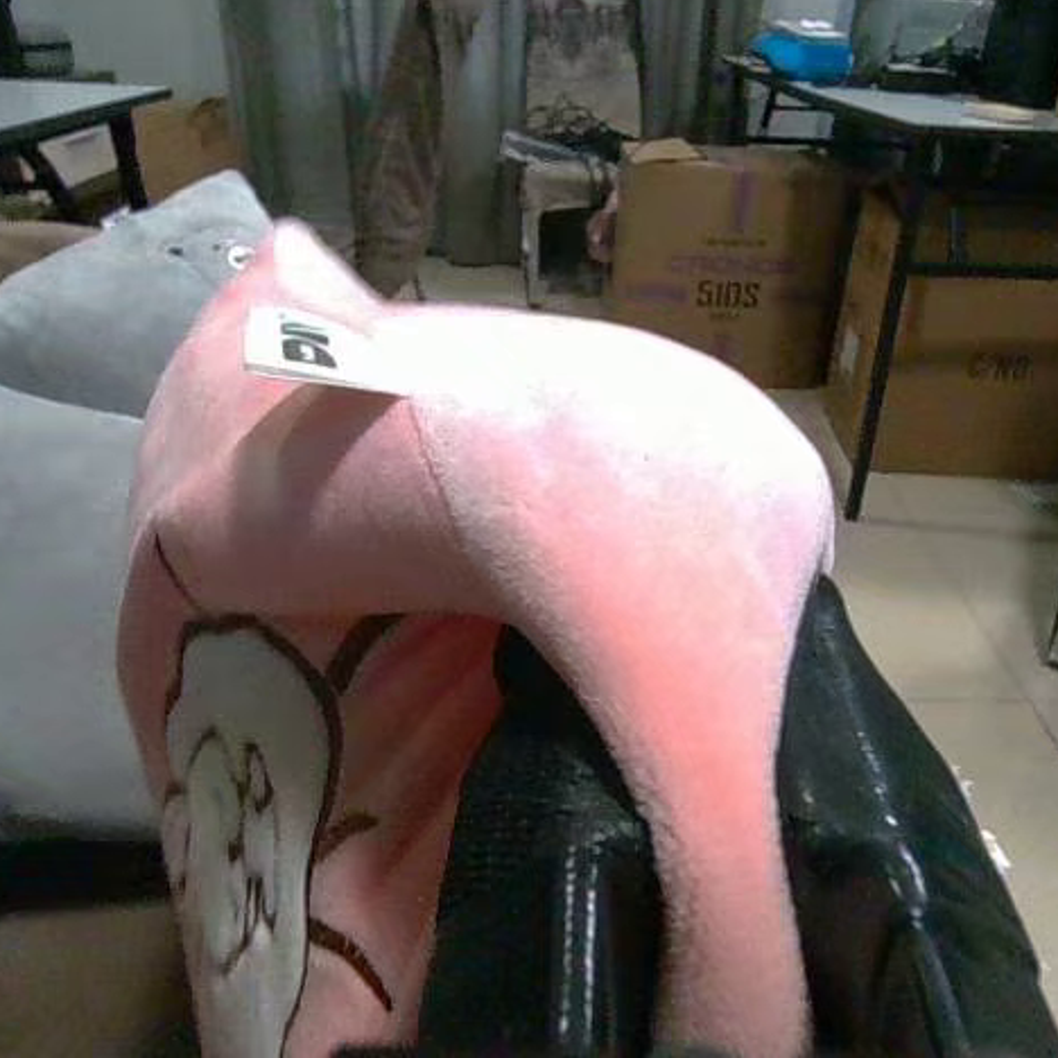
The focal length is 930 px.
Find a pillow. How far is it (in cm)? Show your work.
Position in the image: (19, 735)
Edge pixels: (28, 396), (28, 837)
Apparent size = 837 − 396 = 441 px
Real size ≈ 24.2 cm
Distance = focal length × real size ÷ apparent size = 930 × 24.2 ÷ 441 = 51.0 cm
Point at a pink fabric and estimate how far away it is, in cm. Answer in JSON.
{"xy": [577, 482], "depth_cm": 6.9}
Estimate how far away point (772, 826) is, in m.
0.060
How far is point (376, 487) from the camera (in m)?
0.078
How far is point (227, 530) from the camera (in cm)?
10.2
